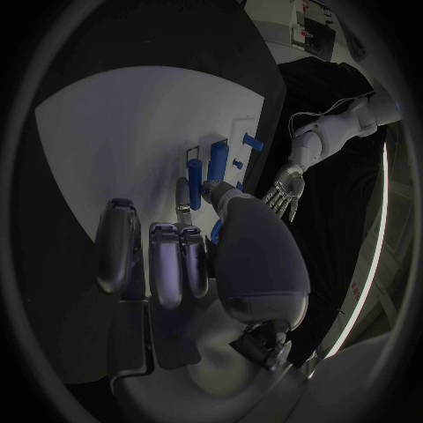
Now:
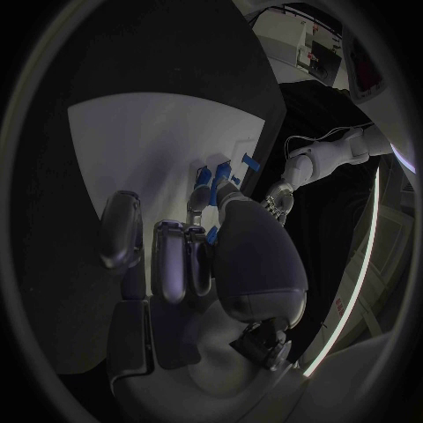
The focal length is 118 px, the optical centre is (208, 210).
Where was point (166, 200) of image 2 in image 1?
[156, 190]
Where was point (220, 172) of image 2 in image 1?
[216, 153]
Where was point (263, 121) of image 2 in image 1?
[262, 97]
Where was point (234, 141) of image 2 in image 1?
[231, 119]
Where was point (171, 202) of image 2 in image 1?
[162, 192]
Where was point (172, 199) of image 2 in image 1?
[162, 189]
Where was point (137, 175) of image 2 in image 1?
[114, 165]
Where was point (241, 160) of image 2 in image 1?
[241, 141]
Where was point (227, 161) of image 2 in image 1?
[224, 140]
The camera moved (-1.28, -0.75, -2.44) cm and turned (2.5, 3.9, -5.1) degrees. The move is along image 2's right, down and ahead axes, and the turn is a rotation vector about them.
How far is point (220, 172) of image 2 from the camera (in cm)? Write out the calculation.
Same point in image 1: (216, 153)
Lens distortion: too large to triangulate
Depth by eye ≈ 17.4 cm
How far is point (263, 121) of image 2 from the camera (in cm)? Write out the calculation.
Same point in image 1: (262, 97)
Lens distortion: too large to triangulate
Depth by eye ≈ 28.1 cm
